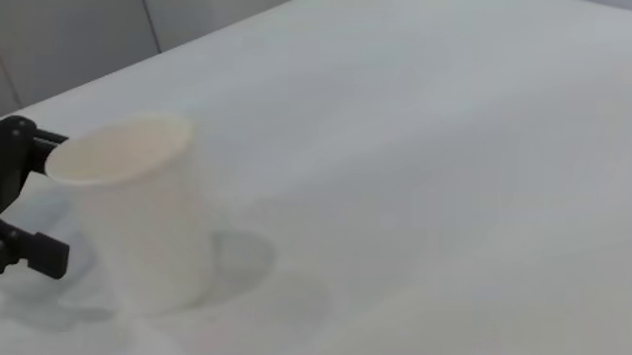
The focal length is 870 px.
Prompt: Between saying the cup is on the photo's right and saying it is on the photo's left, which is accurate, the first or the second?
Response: the second

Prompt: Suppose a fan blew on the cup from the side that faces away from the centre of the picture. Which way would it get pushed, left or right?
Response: right

